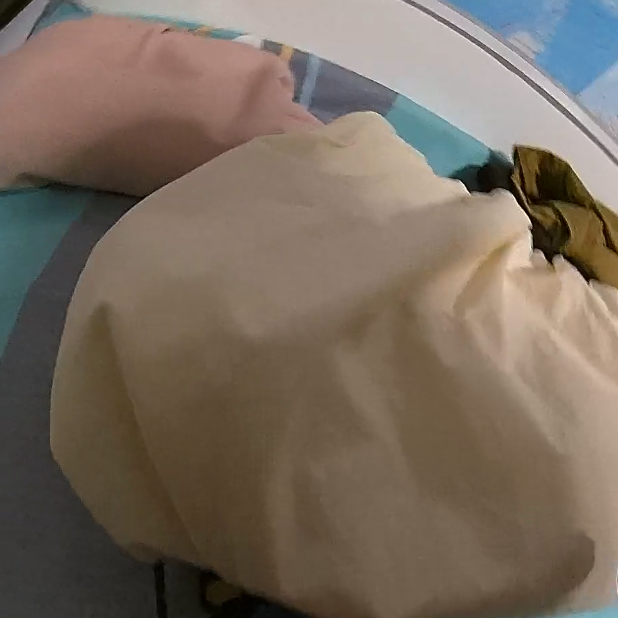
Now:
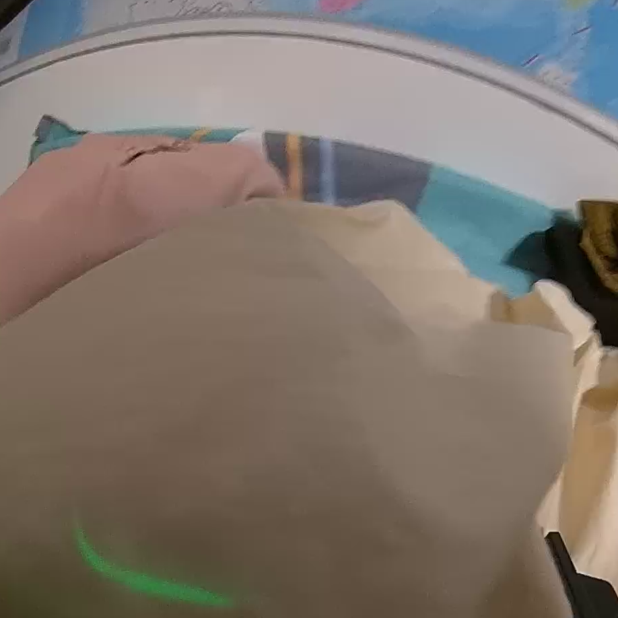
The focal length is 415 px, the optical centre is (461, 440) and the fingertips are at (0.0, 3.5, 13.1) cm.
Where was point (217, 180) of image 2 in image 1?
[241, 63]
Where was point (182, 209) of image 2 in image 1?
[218, 76]
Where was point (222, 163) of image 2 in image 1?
[241, 53]
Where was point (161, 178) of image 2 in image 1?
[198, 53]
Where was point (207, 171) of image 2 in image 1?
[230, 55]
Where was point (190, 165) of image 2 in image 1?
[214, 49]
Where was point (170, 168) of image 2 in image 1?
[202, 47]
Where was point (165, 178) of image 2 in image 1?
[201, 53]
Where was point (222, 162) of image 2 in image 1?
[240, 52]
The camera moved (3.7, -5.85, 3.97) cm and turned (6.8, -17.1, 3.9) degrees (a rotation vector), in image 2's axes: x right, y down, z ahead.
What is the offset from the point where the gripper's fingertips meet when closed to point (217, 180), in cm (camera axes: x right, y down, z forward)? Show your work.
Same point in image 1: (241, 63)
Lens distortion: too large to triangulate
Depth by eye ≈ 15.9 cm
Right of the camera ≈ -13.0 cm
Down from the camera ≈ -13.9 cm
Offset = (right, down, depth) - fingertips = (-13.0, -13.9, 15.9) - (0.0, 3.5, 13.1) = (-13.0, -17.4, 2.8) cm
Between the fingers? no
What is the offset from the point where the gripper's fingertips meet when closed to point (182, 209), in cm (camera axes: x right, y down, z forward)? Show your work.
Same point in image 1: (218, 76)
Lens distortion: too large to triangulate
Depth by eye ≈ 13.8 cm
Right of the camera ≈ -13.1 cm
Down from the camera ≈ -10.9 cm
Offset = (right, down, depth) - fingertips = (-13.1, -10.9, 13.8) - (0.0, 3.5, 13.1) = (-13.1, -14.4, 0.7) cm
Between the fingers? no
